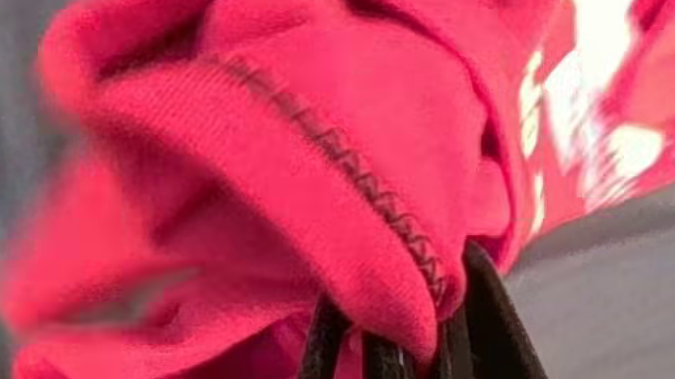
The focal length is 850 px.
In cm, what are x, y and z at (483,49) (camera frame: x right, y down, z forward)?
(2.3, -2.2, 13.6)

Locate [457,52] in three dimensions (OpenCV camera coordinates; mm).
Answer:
(18, -21, 135)

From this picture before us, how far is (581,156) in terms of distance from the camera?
0.333m

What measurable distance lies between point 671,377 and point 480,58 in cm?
29.4

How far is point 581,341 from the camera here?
14.08 inches

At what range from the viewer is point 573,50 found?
12.27 inches

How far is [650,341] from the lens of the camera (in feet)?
1.218

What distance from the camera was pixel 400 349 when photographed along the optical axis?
0.339 ft

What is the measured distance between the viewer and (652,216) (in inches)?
14.42

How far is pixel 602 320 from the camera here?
360 mm

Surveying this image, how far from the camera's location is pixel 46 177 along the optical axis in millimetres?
266

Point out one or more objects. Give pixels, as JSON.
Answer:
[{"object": "garment", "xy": [305, 139]}]
